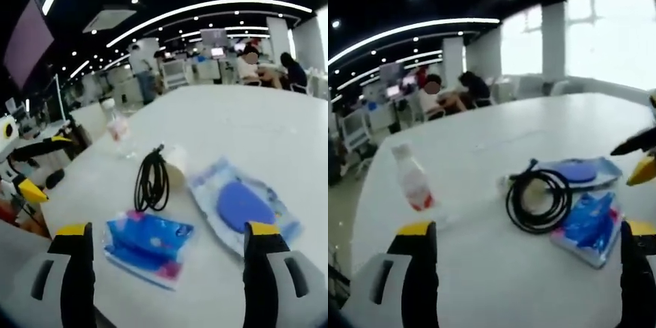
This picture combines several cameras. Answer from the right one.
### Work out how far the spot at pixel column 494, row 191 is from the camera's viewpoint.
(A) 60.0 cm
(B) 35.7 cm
(B)

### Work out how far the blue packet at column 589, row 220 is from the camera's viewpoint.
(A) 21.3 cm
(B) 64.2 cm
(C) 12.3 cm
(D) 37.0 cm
(A)

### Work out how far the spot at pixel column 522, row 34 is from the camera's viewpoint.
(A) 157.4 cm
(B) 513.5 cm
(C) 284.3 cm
(C)

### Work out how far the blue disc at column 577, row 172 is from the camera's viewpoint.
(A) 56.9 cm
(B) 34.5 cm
(B)

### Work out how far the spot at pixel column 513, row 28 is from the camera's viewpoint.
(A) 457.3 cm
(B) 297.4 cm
(B)

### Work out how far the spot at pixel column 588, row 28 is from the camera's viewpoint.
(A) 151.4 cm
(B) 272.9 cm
(A)

